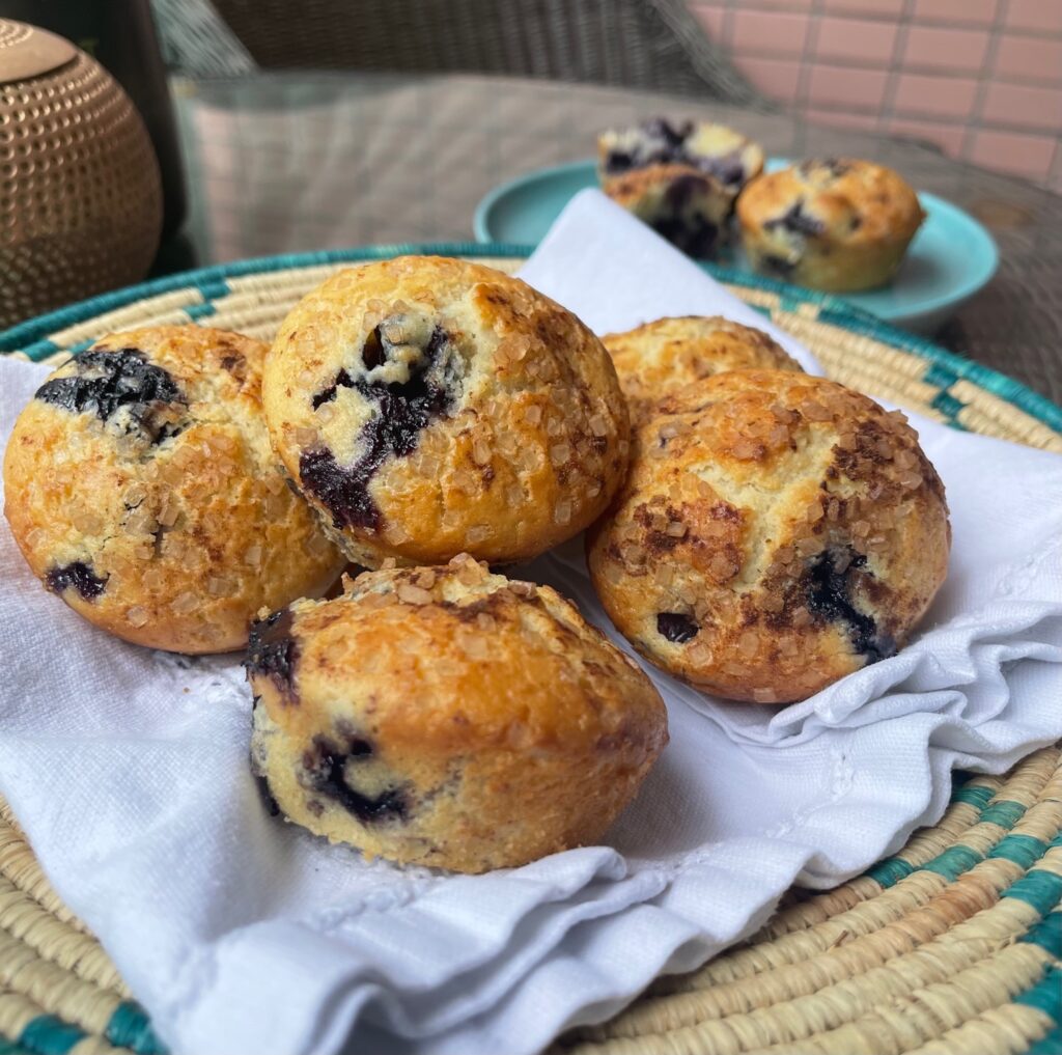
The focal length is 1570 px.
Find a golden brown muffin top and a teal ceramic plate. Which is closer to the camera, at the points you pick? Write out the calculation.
Golden brown muffin top: pixel (452, 665), depth ≈ 25.0 cm
Teal ceramic plate: pixel (898, 303), depth ≈ 49.9 cm
Compare the depths: 25.0 < 49.9
Closer: golden brown muffin top
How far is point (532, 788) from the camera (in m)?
0.25
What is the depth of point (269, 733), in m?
0.27
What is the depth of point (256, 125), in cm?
64.7
